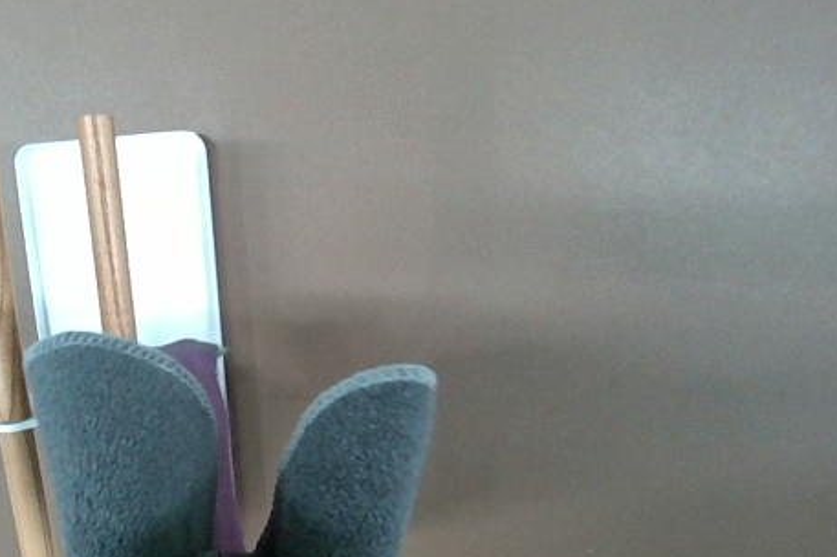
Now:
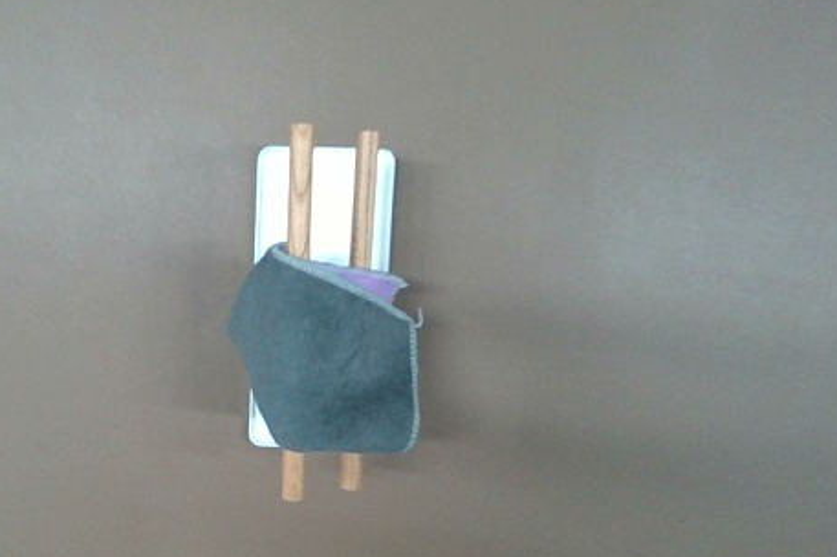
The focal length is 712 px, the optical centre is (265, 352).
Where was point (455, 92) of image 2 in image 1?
[280, 34]
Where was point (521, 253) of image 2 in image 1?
[403, 258]
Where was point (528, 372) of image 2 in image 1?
[432, 423]
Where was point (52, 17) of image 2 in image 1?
out of view
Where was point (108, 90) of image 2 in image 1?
out of view
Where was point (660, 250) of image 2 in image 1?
[606, 234]
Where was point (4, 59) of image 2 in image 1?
out of view
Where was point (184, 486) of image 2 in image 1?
out of view
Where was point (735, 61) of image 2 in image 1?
out of view
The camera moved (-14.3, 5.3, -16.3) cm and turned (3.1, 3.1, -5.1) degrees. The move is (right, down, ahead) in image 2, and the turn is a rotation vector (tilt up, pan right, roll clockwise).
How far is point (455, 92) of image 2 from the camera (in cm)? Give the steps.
Same point in image 1: (280, 34)
Lens distortion: small
Without the rotation = (280, 34) rotated by (-3.1, -3.1, 5.1) degrees = (267, 80)
Disparity in x = 267 − 455 = -188 px
Pixels from centre = 267 − 265 = 2 px
Depth = (focal length × move right − pixels from centre × move ahead) ÷ disparity = (712 × (-14.3) − 2 × (-16.3)) ÷ (-188) = (-10181.6 − (-32.6)) ÷ (-188) = -10149 ÷ (-188) = 54.0 cm
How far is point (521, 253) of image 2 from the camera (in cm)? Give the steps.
Same point in image 1: (403, 258)
Lens distortion: small
Without the rotation = (403, 258) rotated by (-3.1, -3.1, 5.1) degrees = (369, 308)
Disparity in x = 369 − 521 = -152 px
Pixels from centre = 369 − 265 = 104 px
Depth = (focal length × move right − pixels from centre × move ahead) ÷ disparity = (712 × (-14.3) − 104 × (-16.3)) ÷ (-152) = (-10181.6 − (-1695.2)) ÷ (-152) = -8486.4 ÷ (-152) = 55.8 cm
